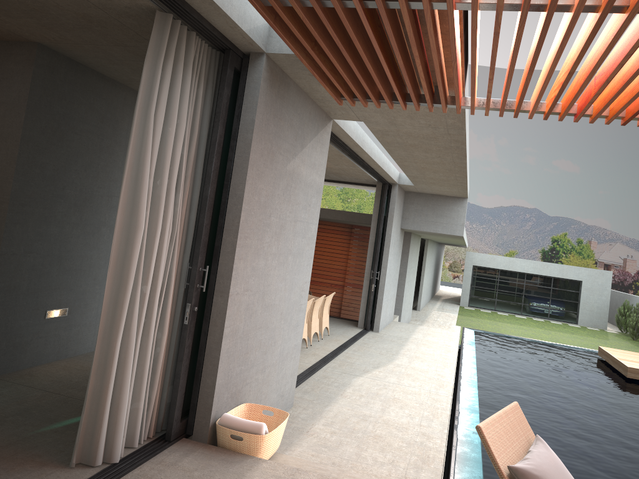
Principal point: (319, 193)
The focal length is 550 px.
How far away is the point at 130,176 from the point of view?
3.58 metres

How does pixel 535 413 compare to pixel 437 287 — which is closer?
pixel 535 413

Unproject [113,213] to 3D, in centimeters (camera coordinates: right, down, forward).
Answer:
(-230, 23, 614)

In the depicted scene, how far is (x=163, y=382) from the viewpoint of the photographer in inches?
161

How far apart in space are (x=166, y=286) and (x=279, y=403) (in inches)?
92.1

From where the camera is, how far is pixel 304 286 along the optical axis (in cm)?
605

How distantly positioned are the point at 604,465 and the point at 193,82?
18.1 feet

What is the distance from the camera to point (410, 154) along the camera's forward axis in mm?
8097

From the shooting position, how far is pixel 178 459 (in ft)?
12.3

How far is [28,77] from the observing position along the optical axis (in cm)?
484

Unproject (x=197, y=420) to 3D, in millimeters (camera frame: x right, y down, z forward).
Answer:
(-906, 1689, 4094)

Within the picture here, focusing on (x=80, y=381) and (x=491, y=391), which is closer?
(x=80, y=381)

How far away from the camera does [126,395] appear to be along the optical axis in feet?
11.7

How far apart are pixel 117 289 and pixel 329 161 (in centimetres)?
685

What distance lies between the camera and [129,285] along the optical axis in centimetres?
352

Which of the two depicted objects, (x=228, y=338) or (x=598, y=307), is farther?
(x=598, y=307)

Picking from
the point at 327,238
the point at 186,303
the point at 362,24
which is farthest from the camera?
the point at 327,238

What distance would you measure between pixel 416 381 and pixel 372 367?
795mm

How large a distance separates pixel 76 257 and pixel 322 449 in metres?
3.09

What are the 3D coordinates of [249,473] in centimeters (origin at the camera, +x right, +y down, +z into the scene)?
(-46, 187, 368)

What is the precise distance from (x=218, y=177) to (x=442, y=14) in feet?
6.73

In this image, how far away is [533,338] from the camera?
63.1 feet

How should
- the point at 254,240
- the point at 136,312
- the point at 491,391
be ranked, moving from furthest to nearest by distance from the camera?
the point at 491,391 > the point at 254,240 > the point at 136,312
